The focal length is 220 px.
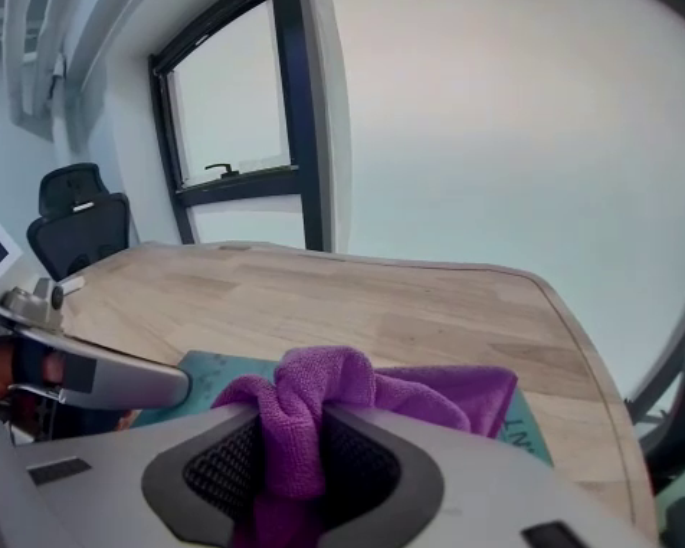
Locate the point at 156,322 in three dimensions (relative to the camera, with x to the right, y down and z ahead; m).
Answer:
(-0.262, 0.066, 0.233)

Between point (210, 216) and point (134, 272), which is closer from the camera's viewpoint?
point (134, 272)

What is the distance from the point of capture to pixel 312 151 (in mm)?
650

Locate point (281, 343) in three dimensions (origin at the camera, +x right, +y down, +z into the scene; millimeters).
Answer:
(-63, 72, 213)

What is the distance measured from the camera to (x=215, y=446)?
0.048m

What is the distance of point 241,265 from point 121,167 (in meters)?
1.035

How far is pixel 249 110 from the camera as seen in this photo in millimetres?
733

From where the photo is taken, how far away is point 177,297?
0.298 metres

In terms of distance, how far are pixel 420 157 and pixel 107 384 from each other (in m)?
0.804

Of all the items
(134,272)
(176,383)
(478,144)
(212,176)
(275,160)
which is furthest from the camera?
(212,176)

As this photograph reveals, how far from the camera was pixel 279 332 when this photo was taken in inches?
8.94

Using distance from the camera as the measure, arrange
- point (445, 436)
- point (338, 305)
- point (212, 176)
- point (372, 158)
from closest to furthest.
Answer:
point (445, 436), point (338, 305), point (372, 158), point (212, 176)

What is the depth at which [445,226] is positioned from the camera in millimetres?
704

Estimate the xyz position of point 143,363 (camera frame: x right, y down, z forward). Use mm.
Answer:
(-110, 49, 84)

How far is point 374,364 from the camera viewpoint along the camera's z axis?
0.188 metres

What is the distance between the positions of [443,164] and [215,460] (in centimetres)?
78.4

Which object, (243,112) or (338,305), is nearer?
(338,305)

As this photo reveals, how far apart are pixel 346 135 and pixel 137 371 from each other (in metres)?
0.818

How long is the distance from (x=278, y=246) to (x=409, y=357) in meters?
0.403

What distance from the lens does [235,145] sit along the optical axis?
82.8cm

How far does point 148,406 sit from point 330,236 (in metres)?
0.777

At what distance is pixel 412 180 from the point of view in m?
0.683

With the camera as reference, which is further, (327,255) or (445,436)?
(327,255)
